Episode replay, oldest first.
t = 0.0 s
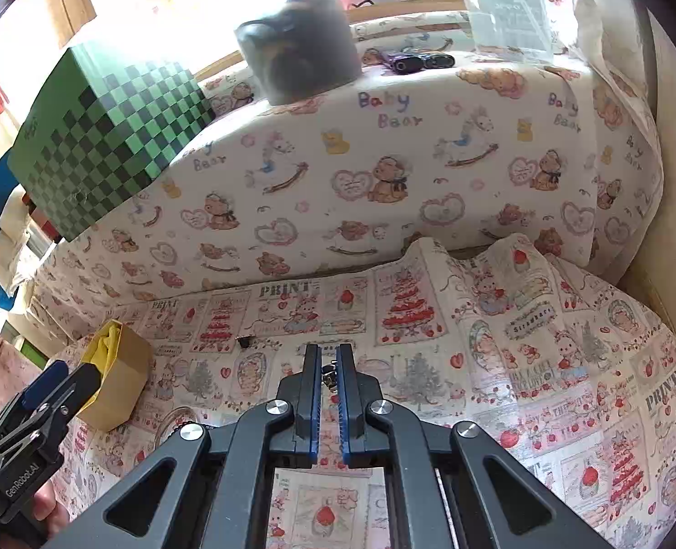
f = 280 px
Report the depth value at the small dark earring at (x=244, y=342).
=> About 0.222 metres.
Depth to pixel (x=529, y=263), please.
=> About 0.173 metres.
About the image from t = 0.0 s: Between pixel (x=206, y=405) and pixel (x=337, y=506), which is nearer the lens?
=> Pixel (x=337, y=506).
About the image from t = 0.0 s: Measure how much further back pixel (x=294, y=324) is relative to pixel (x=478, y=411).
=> About 0.096 metres.
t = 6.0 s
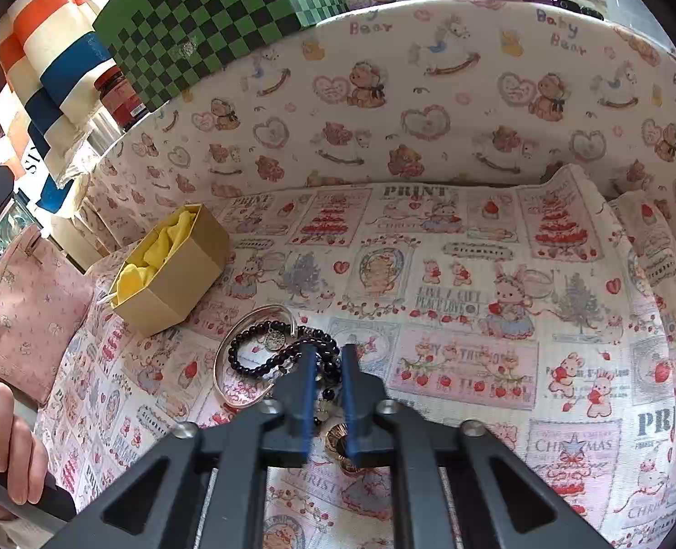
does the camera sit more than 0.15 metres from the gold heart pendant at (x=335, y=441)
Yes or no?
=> No.
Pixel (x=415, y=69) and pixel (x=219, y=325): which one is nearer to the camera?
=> Pixel (x=415, y=69).
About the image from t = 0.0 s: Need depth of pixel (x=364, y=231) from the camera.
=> About 0.222 metres.
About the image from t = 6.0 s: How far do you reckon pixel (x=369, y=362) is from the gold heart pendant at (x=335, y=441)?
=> About 0.043 metres.
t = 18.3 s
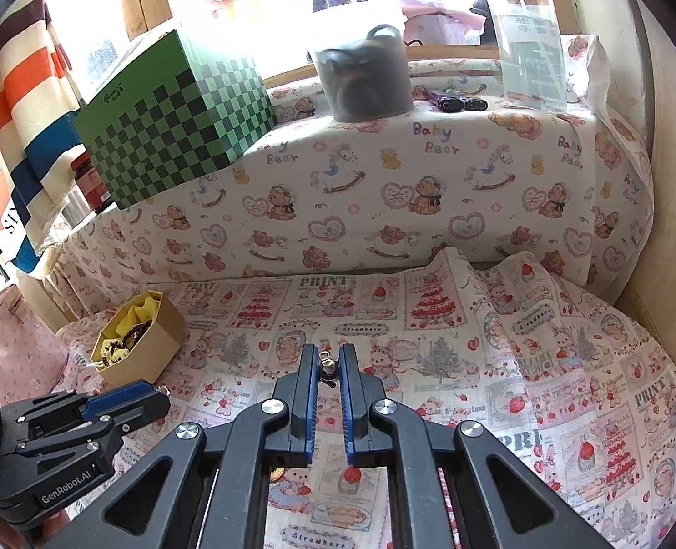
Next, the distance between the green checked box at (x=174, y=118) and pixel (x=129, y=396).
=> About 0.215 metres.
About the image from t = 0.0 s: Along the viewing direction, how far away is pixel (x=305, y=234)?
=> About 0.225 metres.
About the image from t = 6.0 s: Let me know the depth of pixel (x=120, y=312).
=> About 0.169 metres.
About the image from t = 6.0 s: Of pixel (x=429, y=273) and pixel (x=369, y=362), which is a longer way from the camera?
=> Pixel (x=429, y=273).
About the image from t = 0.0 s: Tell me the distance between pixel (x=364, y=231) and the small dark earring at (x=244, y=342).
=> About 0.135 metres.
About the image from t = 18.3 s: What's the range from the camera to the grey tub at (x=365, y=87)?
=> About 0.191 metres.
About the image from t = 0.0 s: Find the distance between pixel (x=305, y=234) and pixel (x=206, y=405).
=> About 0.163 metres.
